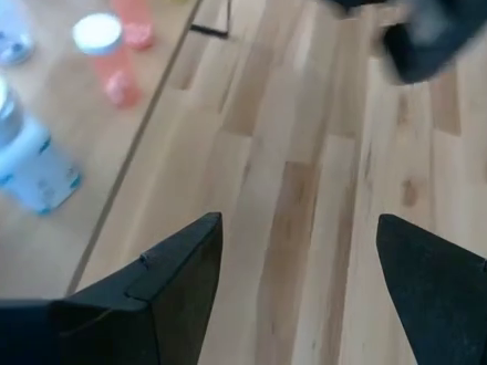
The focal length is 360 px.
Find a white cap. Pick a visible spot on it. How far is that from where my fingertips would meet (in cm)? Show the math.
Where the fingertips would meet: at (308, 231), depth ≈ 11.0 cm
White cap: at (99, 28), depth ≈ 21.0 cm
Ahead = object depth - fingertip depth = 21.0 - 11.0 = 10.0 cm
Right of the fingertips ≈ -11.4 cm
Down from the fingertips ≈ -10.2 cm
Distance = sqrt(ahead^2 + right^2 + down^2) = sqrt(10.0^2 + (-11.4)^2 + (-10.2)^2) = 18.3 cm
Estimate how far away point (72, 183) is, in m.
0.221
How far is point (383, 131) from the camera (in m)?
0.460
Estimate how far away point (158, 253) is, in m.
0.076
